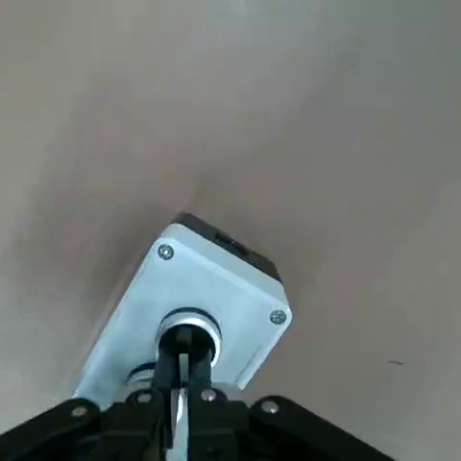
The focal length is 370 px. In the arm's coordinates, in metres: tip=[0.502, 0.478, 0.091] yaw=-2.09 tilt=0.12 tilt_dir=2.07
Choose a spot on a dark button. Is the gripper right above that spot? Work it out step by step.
Dark button: pixel (188, 335)
Going straight down, the gripper lands at: (203, 290)
Offset right in the picture ≈ 0.000 m
Offset up in the picture ≈ 0.012 m, ignoring height (the point only appears below the landing spot because of the viewpoint)
Picture right, in the arm's axes = (cos(yaw), sin(yaw)) = (cos(-2.09), sin(-2.09)) = (-0.496, -0.868)
Picture up, in the arm's axes = (-sin(yaw), cos(yaw)) = (0.868, -0.496)
Move = offset right × picture right + offset up × picture up = 0.000 × (-0.496, -0.868) + 0.012 × (0.868, -0.496) = (0.010, -0.006) m
New position = tip + move = (0.502, 0.478) + (0.010, -0.006) = (0.512, 0.472) m
Length of the move = √(0.010² + (-0.006)²) = 0.012 m
Lined up (within 0.02 m)? 0.012 < 0.02, so yes
